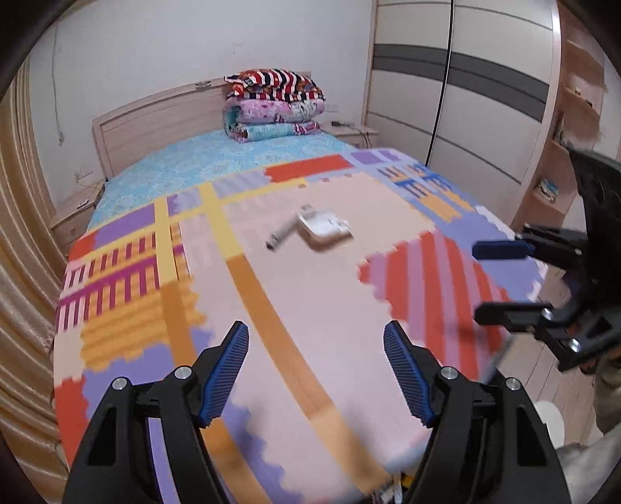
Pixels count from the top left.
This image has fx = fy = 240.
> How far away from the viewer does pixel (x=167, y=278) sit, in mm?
Its depth is about 246 mm.
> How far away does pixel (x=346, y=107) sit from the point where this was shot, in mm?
1954 mm from the camera.
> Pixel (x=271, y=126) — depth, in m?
Estimated at 1.354 m.
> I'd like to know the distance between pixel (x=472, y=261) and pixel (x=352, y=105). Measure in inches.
I'd say 91.2 in.
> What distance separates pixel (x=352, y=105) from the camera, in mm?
Somewhere near 1976 mm.
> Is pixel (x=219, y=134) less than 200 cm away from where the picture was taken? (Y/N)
Y.
